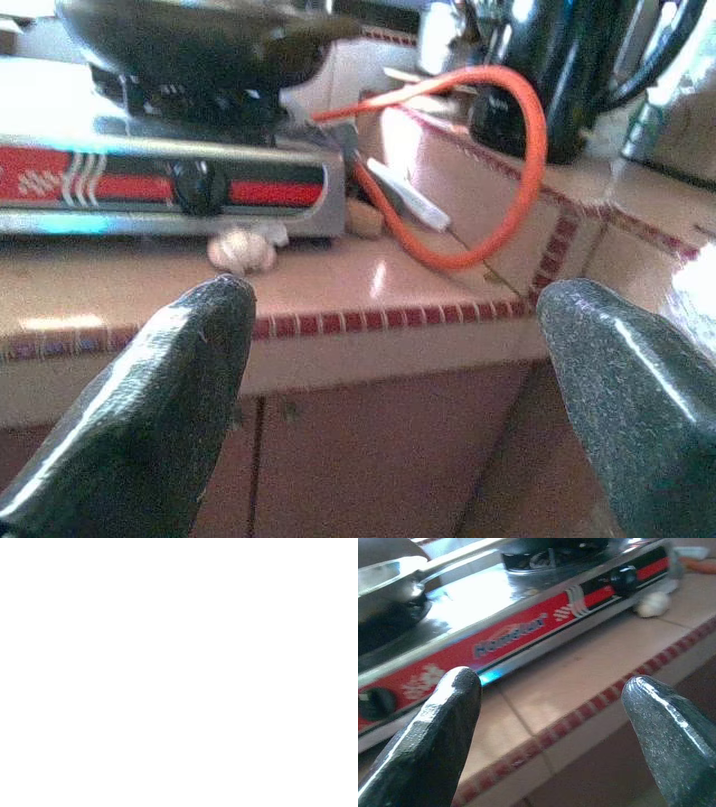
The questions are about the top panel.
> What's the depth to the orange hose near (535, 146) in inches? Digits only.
15.6
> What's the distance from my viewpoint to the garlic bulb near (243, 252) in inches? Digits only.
15.3
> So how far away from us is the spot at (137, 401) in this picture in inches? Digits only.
2.3
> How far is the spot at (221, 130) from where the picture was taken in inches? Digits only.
17.7
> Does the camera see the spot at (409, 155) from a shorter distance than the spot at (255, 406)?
No.
